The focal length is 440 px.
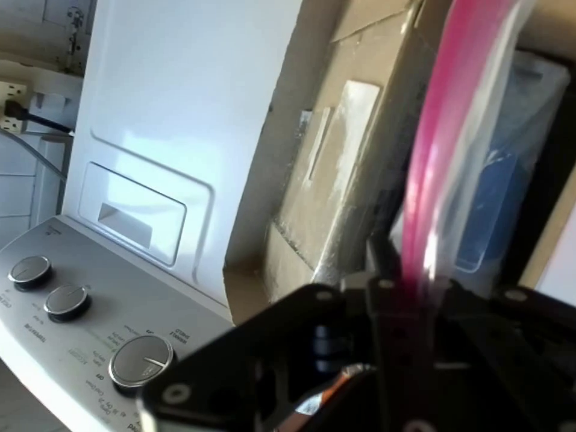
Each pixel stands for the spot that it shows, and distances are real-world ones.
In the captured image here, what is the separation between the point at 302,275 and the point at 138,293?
1.200 ft

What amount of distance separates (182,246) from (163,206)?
65 mm

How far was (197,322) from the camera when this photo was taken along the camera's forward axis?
1.829ft

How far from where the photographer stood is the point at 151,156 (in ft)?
2.112

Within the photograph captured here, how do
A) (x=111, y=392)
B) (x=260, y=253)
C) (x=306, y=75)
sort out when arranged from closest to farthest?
(x=306, y=75) < (x=260, y=253) < (x=111, y=392)

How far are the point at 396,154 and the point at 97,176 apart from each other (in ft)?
1.857

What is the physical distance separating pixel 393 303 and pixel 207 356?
1.97 inches

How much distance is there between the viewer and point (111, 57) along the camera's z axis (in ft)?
2.217

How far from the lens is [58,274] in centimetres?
61.7

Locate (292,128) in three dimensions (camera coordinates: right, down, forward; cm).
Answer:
(0.4, -6.9, 34.8)

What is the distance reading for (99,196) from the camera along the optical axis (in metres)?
0.703

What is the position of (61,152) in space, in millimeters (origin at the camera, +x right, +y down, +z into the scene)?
(-411, -115, 823)

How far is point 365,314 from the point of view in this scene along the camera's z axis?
0.118 metres

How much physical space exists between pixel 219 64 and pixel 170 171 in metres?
0.161

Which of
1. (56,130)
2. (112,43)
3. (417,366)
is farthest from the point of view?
(56,130)

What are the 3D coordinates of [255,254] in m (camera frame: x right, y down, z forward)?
(-0.029, 0.034, 0.390)

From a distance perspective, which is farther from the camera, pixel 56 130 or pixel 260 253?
pixel 56 130

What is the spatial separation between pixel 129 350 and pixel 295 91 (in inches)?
13.65

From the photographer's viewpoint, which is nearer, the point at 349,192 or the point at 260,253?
the point at 349,192

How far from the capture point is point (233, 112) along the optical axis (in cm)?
56.9

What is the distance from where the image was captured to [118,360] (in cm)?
49.1

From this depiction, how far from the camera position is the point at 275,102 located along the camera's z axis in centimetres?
33.3
